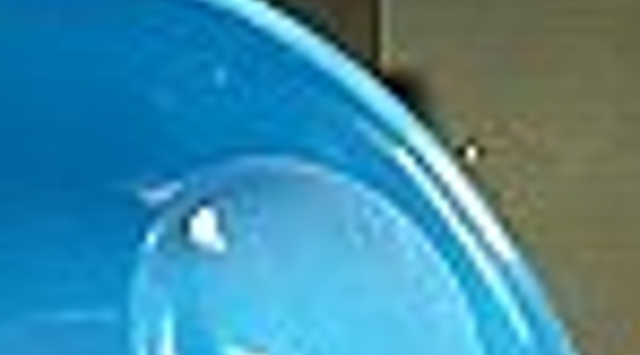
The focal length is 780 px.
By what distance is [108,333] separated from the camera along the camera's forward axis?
7.98 inches

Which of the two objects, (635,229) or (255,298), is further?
(635,229)

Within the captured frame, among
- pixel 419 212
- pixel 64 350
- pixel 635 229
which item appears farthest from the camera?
pixel 635 229

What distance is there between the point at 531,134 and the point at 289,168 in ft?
0.890

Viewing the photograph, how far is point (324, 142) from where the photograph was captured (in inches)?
6.42

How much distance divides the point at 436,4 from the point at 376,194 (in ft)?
1.029

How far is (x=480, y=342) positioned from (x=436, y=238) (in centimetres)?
2.3

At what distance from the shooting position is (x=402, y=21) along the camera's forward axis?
46.4cm

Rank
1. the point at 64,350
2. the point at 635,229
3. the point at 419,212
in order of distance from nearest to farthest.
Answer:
the point at 419,212, the point at 64,350, the point at 635,229

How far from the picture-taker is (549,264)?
15.68 inches

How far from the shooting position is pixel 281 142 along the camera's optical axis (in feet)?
0.558

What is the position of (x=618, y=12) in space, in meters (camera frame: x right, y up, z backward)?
(0.163, 0.090, -0.409)

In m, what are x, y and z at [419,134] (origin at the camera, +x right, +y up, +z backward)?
(0.014, 0.006, -0.111)

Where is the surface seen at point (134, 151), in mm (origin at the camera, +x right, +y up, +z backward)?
(-41, 6, -183)

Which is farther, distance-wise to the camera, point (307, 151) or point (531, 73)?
point (531, 73)

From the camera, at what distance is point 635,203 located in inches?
15.13

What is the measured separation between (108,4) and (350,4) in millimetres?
384

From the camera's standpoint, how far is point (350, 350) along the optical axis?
175 mm

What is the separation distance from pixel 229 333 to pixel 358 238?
4.4 centimetres

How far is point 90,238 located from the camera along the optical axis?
0.197 metres

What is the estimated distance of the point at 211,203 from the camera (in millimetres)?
188

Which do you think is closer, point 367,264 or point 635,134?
point 367,264

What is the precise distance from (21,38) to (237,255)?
0.213 feet
